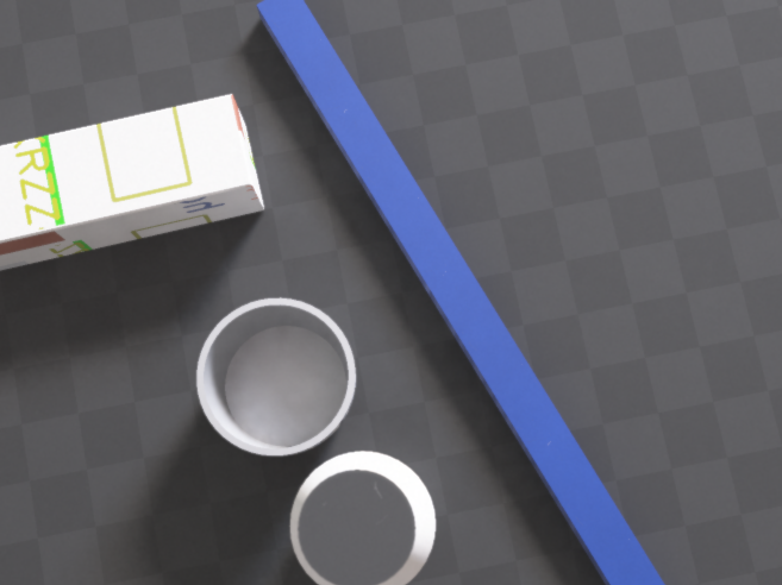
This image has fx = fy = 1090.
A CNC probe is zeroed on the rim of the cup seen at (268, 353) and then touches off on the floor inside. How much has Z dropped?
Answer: 1.2 inches
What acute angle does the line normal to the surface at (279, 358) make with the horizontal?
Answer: 90°
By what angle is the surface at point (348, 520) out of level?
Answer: 0°
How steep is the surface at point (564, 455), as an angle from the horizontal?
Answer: 0°
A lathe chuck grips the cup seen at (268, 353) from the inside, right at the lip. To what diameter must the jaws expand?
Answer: 2.0 inches
